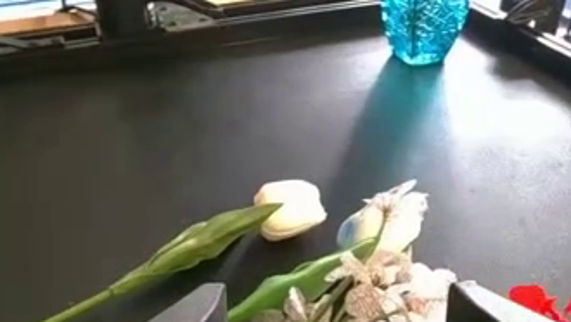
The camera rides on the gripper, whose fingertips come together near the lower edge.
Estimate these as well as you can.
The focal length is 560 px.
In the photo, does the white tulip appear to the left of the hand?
Yes.

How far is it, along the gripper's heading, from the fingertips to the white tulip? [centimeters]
20.6 cm.

